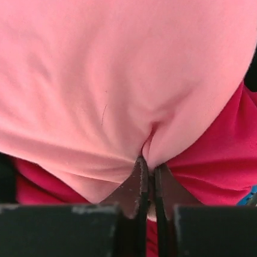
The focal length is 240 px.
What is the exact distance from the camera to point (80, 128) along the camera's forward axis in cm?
13.4

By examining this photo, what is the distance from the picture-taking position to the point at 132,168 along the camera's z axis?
0.14 meters

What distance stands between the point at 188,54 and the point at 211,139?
4.7 cm

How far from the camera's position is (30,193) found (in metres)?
0.15

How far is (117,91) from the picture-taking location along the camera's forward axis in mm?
126

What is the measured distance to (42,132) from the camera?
138 millimetres

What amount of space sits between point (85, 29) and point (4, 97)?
5.8 centimetres

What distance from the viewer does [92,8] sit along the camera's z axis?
0.12 metres

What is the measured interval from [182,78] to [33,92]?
8.0cm

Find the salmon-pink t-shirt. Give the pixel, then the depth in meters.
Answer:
(110, 70), 0.123 meters

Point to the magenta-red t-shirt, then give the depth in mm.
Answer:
(242,148), 121 mm

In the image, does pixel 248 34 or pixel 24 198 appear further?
pixel 24 198

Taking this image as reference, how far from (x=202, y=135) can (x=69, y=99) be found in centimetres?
7.5

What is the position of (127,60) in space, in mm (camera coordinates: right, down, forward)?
(-1, -34, 121)

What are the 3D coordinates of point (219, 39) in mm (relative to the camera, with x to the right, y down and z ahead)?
(44, -43, 109)

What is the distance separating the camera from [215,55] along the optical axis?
11.1 cm

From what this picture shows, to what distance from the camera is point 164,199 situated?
82 millimetres

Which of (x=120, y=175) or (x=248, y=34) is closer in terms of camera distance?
(x=248, y=34)

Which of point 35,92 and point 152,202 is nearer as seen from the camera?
point 152,202
